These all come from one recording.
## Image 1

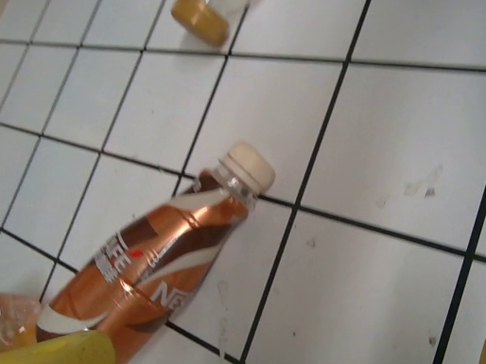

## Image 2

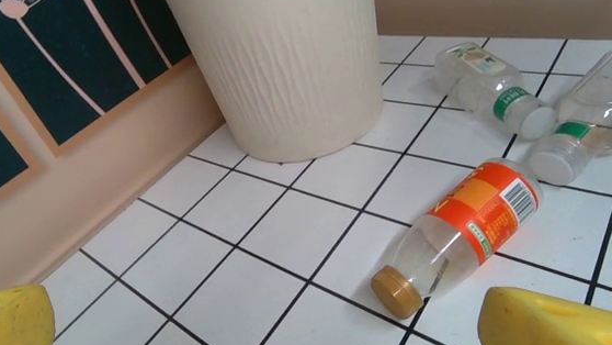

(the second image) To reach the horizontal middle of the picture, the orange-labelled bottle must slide left.
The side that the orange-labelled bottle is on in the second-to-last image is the left.
